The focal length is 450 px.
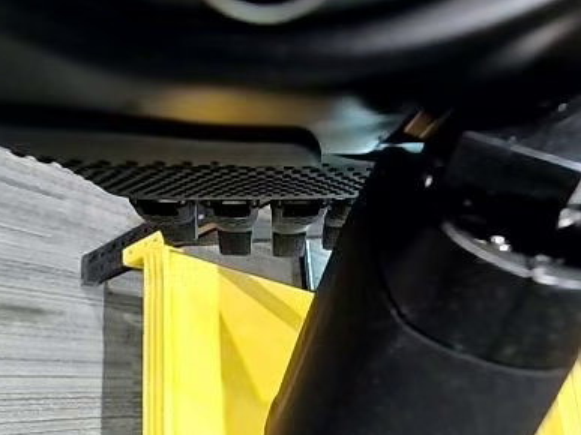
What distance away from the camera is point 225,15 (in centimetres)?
4.9

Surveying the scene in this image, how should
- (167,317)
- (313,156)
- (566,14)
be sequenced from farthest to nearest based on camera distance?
(167,317) → (313,156) → (566,14)

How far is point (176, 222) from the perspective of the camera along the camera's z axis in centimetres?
14.7

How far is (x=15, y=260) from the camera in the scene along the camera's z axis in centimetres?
58.5

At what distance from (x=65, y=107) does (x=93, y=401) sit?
0.651 m

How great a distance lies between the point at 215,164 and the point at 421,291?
0.133 ft

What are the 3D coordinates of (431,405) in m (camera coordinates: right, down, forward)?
(0.019, 0.025, 0.058)

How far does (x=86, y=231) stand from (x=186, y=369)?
291 millimetres

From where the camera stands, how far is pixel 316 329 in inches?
2.60

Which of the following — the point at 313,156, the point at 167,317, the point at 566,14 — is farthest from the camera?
the point at 167,317

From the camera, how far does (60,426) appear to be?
55.4 centimetres

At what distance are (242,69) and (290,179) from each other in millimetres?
38

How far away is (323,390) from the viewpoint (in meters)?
0.061

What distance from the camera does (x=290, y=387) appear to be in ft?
0.224

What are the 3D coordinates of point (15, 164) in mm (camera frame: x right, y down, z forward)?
(-381, -73, 630)

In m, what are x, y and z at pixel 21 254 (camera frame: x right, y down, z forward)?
(-0.361, 0.049, 0.595)

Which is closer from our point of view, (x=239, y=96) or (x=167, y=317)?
(x=239, y=96)

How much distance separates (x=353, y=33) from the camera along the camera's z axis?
0.167 ft

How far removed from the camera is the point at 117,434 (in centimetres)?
60.3

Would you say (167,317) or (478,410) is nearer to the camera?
(478,410)

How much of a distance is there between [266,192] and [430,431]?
0.196 feet

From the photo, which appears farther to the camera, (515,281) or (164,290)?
(164,290)

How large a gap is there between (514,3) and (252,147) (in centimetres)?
3.5
